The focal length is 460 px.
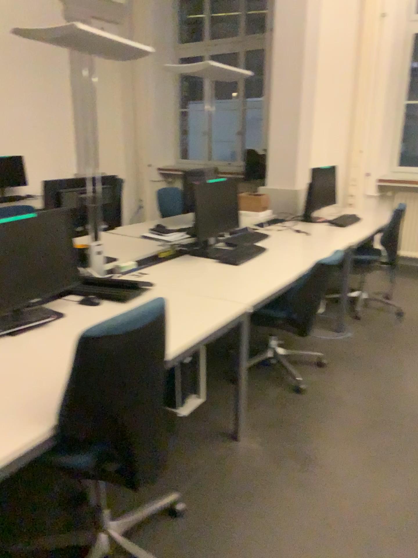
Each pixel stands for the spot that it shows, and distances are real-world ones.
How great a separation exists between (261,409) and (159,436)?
61 cm

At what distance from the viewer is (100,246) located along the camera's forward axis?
3184 mm

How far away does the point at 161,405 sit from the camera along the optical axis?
7.90 ft

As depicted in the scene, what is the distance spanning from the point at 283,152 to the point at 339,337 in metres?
2.12

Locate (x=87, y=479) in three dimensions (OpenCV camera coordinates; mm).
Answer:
(-400, 683, 1520)

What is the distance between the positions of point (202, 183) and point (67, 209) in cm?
104

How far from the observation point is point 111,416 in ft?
4.38

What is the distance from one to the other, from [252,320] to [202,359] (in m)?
0.91

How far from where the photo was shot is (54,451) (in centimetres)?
147

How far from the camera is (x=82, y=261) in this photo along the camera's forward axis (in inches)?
109

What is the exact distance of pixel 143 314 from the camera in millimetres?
1340

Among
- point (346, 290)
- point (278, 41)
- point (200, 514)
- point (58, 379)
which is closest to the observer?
point (58, 379)

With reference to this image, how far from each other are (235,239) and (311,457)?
1.64 meters

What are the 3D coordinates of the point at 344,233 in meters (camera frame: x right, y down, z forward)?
(1.08, -0.31, 3.65)

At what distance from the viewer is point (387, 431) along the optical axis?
239 cm

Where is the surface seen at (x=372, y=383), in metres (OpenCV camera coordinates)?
(1.02, 0.69, 2.86)

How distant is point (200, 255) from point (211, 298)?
0.80 m

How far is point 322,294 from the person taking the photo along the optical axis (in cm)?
416

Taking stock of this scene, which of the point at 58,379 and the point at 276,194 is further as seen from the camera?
the point at 276,194

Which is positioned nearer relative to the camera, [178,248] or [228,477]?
[228,477]

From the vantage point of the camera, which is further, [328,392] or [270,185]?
[270,185]

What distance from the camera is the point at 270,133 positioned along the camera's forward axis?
4684 millimetres

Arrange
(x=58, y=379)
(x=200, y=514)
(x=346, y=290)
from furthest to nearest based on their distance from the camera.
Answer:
(x=346, y=290)
(x=200, y=514)
(x=58, y=379)
